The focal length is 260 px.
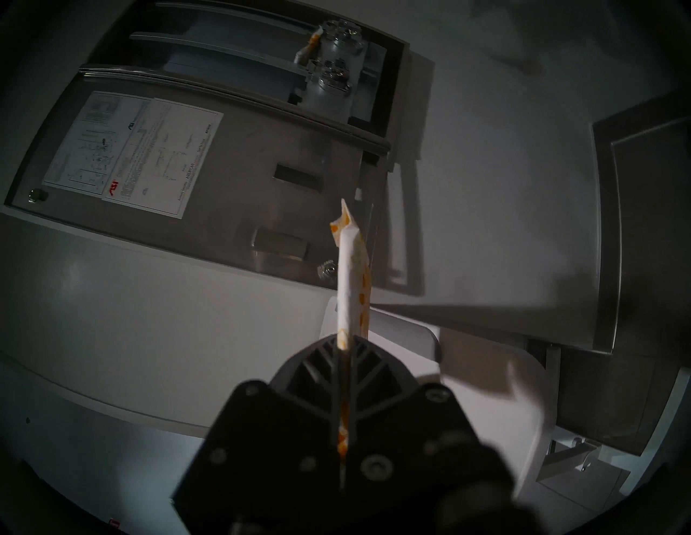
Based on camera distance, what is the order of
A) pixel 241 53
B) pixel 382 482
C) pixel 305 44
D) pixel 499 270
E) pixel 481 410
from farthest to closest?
pixel 499 270
pixel 305 44
pixel 241 53
pixel 481 410
pixel 382 482

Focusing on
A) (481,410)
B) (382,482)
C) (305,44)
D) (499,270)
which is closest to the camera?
(382,482)

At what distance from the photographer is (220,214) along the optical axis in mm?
395

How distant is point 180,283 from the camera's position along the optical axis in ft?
2.19

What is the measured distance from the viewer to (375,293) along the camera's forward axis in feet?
1.75

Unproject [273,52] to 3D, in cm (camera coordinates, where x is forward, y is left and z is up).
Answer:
(50.9, 15.8, 47.5)

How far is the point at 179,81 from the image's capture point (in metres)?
0.40

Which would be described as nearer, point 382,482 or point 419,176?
point 382,482

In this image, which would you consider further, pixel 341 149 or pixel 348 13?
pixel 348 13

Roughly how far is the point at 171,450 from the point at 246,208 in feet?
4.56

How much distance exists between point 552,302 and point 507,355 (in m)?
0.69

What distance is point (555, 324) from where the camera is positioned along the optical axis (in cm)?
68.4

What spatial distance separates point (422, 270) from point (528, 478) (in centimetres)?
45.2

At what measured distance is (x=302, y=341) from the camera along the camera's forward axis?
75.1 centimetres

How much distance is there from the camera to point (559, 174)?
0.72 meters

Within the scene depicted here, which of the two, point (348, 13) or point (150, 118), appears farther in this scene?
point (348, 13)

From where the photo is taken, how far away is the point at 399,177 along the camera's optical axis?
0.56m

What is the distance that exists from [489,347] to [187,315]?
0.72 m

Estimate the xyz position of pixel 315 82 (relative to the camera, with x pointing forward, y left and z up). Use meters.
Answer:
(0.482, 0.057, 0.367)

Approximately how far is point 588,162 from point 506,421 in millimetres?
1117

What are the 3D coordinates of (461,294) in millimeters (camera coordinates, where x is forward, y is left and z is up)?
(592, -270, -60)

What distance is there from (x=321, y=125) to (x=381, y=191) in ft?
0.56

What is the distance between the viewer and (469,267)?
1.975 feet
